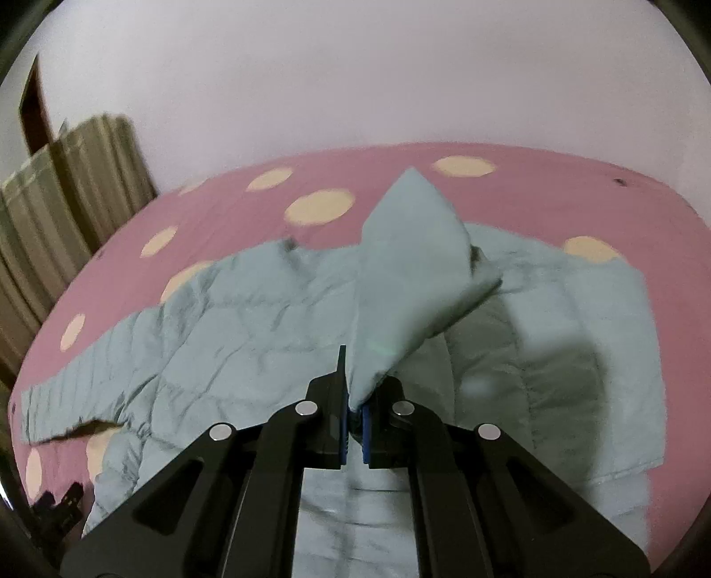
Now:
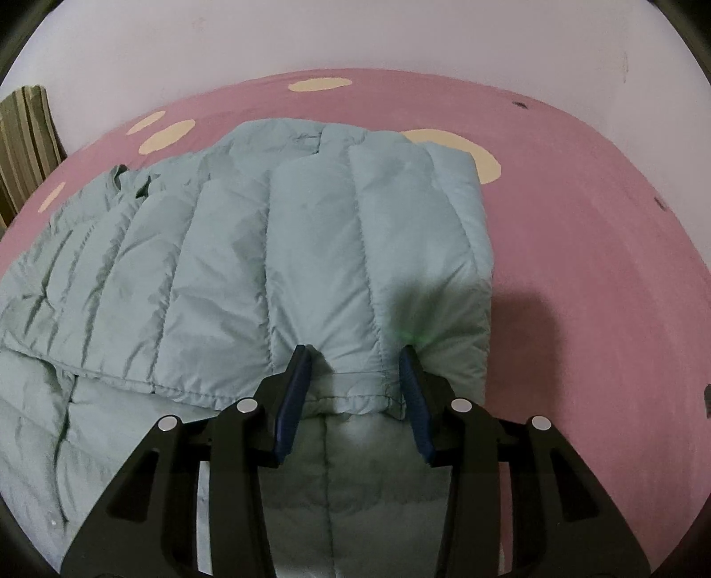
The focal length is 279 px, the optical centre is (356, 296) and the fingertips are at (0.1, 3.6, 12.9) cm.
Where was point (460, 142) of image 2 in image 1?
[610, 251]
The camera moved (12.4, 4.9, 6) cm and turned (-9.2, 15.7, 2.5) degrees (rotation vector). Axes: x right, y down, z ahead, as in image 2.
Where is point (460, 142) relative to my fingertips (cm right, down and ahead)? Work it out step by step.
In image 1: (610, 251)
Lens distortion: too large to triangulate
Depth ≈ 24.9 cm
Right of the camera ≈ 11.1 cm
Down from the camera ≈ -16.4 cm
From the fingertips = (right, down, depth) − fingertips = (11.1, -16.4, 24.9) − (0.1, 3.6, 12.9) = (11.0, -20.0, 12.0) cm
Is that point where the fingertips would close? no
